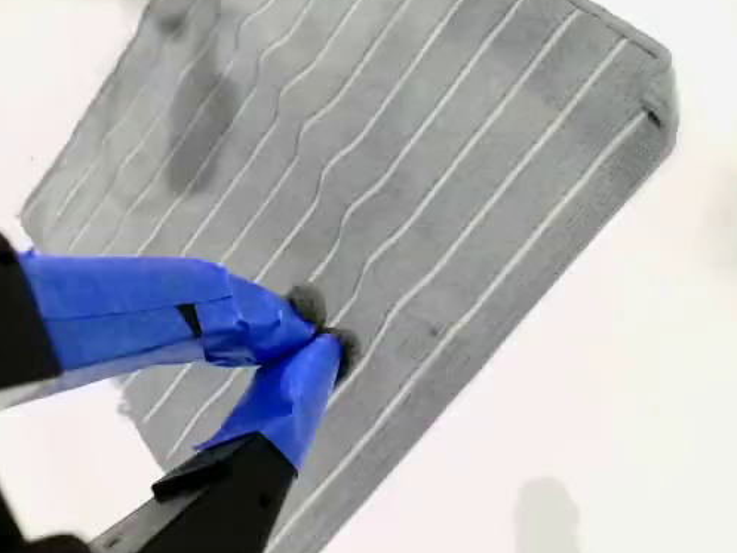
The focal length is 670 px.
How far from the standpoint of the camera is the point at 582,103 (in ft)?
0.881

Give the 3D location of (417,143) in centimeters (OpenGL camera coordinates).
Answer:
(2.2, 6.1, -30.6)

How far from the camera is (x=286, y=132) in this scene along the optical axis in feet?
1.113

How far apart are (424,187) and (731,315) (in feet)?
0.437

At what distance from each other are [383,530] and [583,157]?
173mm

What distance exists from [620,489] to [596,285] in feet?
0.244

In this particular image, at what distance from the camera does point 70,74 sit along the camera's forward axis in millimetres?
417

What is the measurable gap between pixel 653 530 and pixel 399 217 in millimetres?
159

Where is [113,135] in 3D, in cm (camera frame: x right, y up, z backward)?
(-14.8, 8.2, -39.4)

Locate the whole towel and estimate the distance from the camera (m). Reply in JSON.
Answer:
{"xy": [390, 171], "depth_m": 0.311}

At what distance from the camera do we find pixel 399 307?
296 mm

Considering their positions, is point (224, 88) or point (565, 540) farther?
point (224, 88)

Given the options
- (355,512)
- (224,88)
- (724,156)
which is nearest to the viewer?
(724,156)

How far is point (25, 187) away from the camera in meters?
0.421

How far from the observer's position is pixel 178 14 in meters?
0.374

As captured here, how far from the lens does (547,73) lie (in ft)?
0.914

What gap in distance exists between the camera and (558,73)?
27.6 centimetres

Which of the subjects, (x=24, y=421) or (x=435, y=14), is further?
(x=24, y=421)
